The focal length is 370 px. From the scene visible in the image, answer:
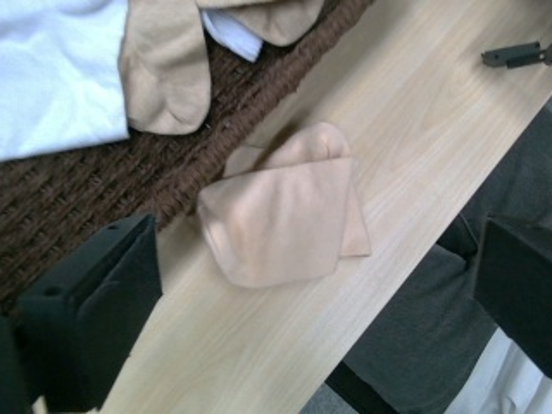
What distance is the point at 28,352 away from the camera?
62 mm

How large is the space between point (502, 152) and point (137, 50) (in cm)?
30.1

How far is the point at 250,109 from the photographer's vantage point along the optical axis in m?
0.169

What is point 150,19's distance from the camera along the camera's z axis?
229 millimetres

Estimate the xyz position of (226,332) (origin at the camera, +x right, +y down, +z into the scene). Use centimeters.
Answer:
(-3.6, 9.3, 27.7)

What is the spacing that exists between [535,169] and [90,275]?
482 mm

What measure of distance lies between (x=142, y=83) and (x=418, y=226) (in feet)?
0.768

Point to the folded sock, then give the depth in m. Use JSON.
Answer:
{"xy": [285, 211], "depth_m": 0.259}

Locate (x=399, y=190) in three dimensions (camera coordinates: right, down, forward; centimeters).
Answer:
(10.0, -1.3, 30.1)

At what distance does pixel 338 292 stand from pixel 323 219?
7.0 centimetres

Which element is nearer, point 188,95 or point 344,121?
point 188,95

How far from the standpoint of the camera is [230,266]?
25.1 cm

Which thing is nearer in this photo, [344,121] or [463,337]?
[344,121]

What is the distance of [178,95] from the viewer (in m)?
0.252

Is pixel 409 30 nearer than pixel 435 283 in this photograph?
Yes

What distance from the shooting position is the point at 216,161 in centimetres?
16.6

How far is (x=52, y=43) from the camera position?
23.6 centimetres

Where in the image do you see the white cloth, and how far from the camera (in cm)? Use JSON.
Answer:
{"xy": [52, 78], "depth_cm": 23.5}

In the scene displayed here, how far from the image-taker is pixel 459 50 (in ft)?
1.005
